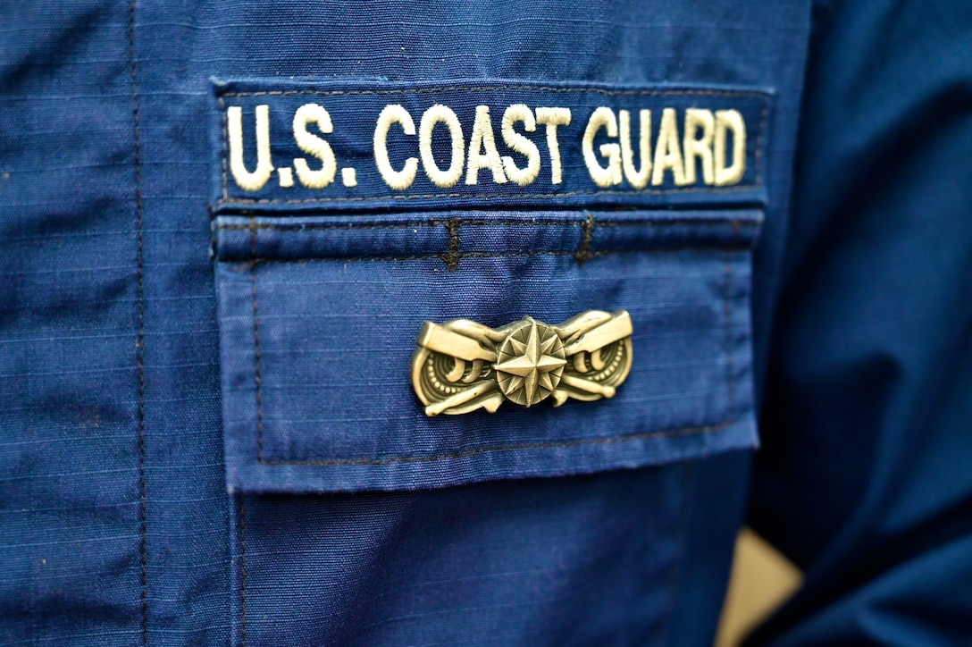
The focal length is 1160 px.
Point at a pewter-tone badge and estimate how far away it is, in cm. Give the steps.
Pixel: (521, 361)
Opposite edges: (412, 373), (630, 349)
Size in the image = √((630 − 412)² + (373 − 349)²) = 219 px
Physical size ≈ 5.4 cm
Depth = focal length × physical size ÷ size in the image = 1160 × 5.4 ÷ 219 = 28.6 cm
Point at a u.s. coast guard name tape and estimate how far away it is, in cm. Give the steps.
Pixel: (481, 146)
Opposite edges: (213, 146), (761, 142)
Size in the image = √((761 − 213)² + (146 − 142)²) = 548 px
Physical size ≈ 13.4 cm
Depth = focal length × physical size ÷ size in the image = 1160 × 13.4 ÷ 548 = 28.4 cm
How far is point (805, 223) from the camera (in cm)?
35.2
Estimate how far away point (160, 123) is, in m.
0.276
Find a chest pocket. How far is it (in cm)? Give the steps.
Pixel: (481, 271)
Opposite edges: (221, 306), (749, 259)
Size in the image = √((749 − 221)² + (306 − 259)²) = 530 px
Physical size ≈ 13.1 cm
Depth = focal length × physical size ÷ size in the image = 1160 × 13.1 ÷ 530 = 28.7 cm
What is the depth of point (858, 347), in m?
0.350
